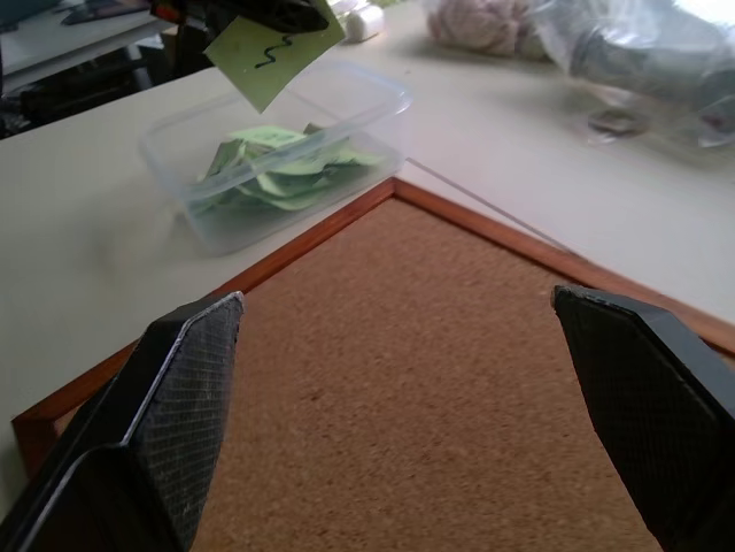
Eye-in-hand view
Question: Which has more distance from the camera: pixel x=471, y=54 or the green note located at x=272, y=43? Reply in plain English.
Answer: Of the pair the green note located at x=272, y=43 and pixel x=471, y=54, the one farther out is pixel x=471, y=54.

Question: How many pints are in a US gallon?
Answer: eight pints

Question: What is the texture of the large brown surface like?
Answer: speckled, like cork

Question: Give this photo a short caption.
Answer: Robot gripper above a framed board

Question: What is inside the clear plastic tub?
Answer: a pile of green paper notes

